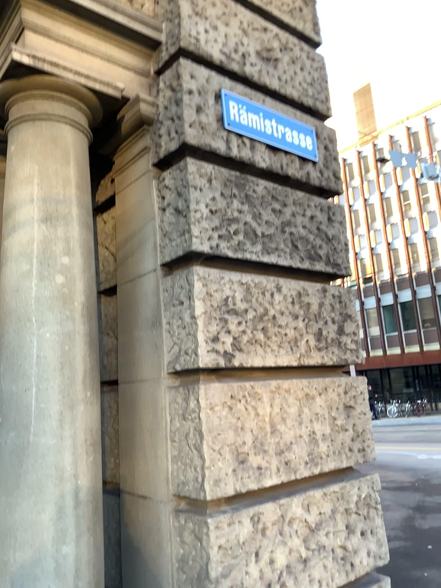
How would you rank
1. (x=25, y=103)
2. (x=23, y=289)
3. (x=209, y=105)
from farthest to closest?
(x=209, y=105), (x=25, y=103), (x=23, y=289)

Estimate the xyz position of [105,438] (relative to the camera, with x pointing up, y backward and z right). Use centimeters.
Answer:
(-77, -249, -58)

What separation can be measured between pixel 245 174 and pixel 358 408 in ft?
4.52

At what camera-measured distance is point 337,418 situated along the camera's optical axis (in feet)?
8.16

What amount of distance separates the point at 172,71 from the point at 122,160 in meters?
0.53

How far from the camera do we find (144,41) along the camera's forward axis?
2471 mm

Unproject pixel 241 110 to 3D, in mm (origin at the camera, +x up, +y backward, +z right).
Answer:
(902, -2475, 110)

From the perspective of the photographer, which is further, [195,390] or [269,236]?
[269,236]

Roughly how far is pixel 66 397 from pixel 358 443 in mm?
1539

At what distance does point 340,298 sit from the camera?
2695 mm

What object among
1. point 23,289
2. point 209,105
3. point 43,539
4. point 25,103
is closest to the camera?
point 43,539

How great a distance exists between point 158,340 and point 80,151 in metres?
0.91

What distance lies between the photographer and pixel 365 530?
8.00 feet

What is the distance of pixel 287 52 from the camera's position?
285 centimetres

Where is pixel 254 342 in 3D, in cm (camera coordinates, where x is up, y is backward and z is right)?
(-25, -223, 16)

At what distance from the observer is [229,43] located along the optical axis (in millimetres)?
2561

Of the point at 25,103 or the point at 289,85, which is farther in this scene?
the point at 289,85

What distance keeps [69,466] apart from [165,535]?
55 centimetres

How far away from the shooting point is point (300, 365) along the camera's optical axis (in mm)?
2430

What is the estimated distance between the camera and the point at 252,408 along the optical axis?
2137mm

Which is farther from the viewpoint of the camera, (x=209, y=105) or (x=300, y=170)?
(x=300, y=170)

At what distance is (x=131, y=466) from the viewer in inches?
91.3

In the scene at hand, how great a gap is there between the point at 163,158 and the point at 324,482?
1.75 metres
